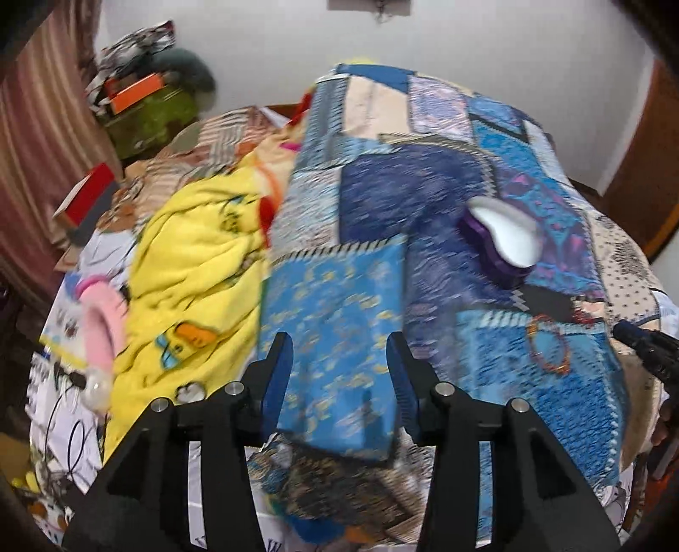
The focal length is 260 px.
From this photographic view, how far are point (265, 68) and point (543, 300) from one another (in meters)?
1.599

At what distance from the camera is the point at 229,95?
1.206 meters

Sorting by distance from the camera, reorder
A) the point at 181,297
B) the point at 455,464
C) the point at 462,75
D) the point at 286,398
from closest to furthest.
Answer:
the point at 455,464, the point at 286,398, the point at 181,297, the point at 462,75

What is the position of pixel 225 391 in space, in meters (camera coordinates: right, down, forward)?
(-0.037, 0.038, 0.072)

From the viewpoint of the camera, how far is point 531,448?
0.045 metres

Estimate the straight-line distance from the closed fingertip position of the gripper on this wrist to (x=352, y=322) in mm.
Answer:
93

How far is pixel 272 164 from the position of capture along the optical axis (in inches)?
16.99

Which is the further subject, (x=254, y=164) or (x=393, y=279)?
(x=254, y=164)

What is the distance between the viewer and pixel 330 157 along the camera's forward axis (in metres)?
0.351

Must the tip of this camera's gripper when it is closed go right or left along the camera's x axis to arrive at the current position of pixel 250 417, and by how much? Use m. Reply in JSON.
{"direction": "left", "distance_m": 0.027}

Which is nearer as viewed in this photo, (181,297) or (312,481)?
(312,481)

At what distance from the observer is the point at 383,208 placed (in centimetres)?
26.9

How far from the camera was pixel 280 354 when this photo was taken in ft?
0.320

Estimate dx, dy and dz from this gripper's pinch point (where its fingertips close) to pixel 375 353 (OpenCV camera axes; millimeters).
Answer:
(29, 30, 73)

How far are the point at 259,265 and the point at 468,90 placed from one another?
2.765 feet

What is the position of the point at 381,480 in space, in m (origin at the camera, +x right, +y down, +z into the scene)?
(0.031, 0.155, 0.148)

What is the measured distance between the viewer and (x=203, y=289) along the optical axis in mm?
294

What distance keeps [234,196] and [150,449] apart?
1.278ft

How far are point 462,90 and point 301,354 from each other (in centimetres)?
87.4

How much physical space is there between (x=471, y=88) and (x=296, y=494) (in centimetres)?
173.1

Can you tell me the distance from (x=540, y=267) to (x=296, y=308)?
28.7 centimetres

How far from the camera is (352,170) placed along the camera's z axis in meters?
0.303

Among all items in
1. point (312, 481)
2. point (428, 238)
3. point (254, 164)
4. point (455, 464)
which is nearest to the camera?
point (455, 464)

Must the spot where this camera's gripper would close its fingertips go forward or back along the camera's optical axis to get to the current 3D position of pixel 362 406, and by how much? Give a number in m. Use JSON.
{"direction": "forward", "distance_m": 0.059}

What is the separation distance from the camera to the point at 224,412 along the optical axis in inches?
2.48

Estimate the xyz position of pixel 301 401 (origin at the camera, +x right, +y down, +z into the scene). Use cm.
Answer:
(-3.5, 11.6, 21.4)

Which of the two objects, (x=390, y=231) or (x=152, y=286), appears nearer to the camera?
(x=390, y=231)
